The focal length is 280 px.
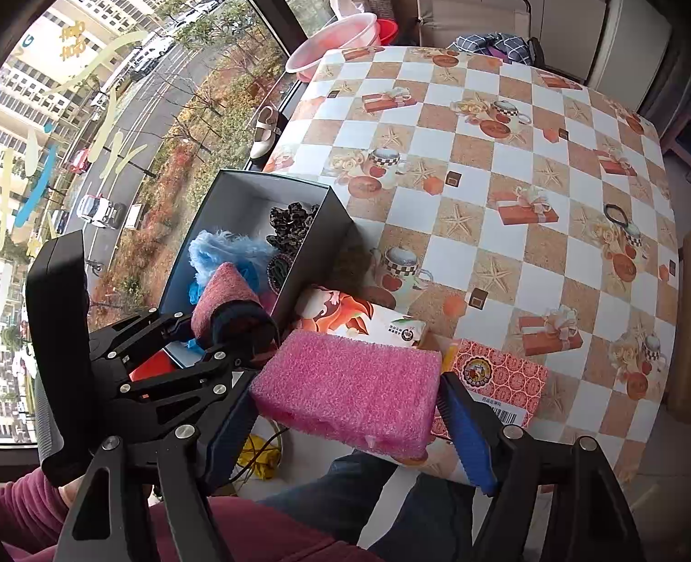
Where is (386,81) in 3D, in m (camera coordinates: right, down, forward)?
(0.078, -0.391, 0.444)

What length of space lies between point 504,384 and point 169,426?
20.9 cm

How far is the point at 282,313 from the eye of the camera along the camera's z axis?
0.312 meters

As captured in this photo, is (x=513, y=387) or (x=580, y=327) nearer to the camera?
(x=513, y=387)

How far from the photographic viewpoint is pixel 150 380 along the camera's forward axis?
0.388 ft

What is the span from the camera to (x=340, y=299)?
1.029ft

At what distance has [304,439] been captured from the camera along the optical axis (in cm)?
88.7

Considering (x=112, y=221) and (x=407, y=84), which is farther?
(x=112, y=221)

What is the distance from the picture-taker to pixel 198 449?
0.060 metres

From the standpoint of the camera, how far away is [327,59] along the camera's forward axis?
50.6 cm

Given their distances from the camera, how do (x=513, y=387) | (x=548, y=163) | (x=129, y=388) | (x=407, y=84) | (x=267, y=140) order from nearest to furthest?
(x=129, y=388), (x=513, y=387), (x=548, y=163), (x=407, y=84), (x=267, y=140)

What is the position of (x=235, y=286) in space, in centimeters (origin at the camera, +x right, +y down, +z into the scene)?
(-7.4, 0.3, 17.9)

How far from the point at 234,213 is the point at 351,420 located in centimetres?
43.8

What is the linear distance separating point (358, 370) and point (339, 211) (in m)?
0.281

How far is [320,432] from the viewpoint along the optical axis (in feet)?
0.285

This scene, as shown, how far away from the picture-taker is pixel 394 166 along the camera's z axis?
40.0 centimetres

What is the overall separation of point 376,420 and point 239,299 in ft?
0.408

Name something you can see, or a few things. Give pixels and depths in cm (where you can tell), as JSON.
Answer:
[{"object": "pink sponge", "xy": [347, 390], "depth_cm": 9.3}, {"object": "black hair tie", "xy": [616, 213]}]
